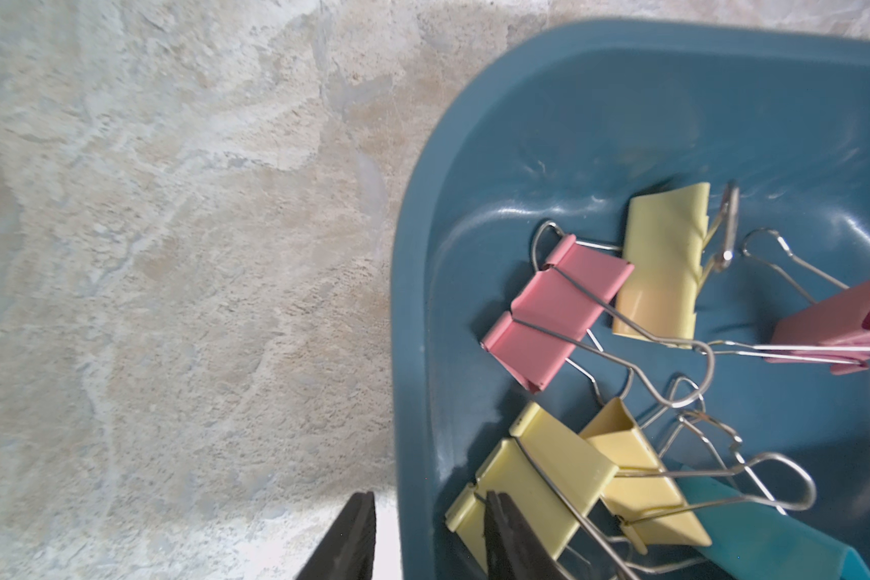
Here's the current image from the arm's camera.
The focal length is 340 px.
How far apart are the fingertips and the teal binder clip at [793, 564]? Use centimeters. I estimate 11.7 centimeters.
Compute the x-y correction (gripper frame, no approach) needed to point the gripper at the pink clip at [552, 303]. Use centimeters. Move the gripper 4.0 centimeters right and 3.2 centimeters up.
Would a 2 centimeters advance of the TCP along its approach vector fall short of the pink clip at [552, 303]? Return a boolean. True
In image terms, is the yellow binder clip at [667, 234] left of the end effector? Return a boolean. False
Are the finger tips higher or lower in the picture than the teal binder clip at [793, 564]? The finger tips are higher in the picture.
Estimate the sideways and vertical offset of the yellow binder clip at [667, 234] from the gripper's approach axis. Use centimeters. Move 8.1 centimeters right and 5.3 centimeters up.
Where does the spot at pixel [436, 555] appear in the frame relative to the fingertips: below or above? The spot at pixel [436, 555] appears below the fingertips in the frame.
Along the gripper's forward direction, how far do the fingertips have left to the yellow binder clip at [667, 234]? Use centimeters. About 5.5 centimeters, forward only.
